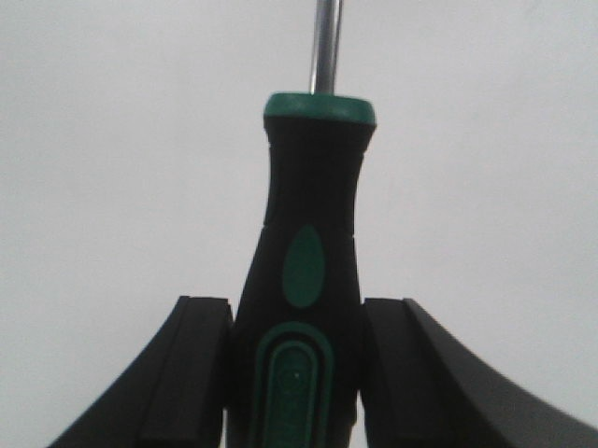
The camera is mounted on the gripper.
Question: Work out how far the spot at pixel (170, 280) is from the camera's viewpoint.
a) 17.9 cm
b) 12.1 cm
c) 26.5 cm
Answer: c

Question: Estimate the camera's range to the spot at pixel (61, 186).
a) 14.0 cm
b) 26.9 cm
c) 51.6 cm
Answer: b

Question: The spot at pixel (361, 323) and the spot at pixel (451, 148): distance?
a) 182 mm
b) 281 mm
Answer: a

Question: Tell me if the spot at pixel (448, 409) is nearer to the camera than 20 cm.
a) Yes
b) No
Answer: a

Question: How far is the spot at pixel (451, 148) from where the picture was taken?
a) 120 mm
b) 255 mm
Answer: b

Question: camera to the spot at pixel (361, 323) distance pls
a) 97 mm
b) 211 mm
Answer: a

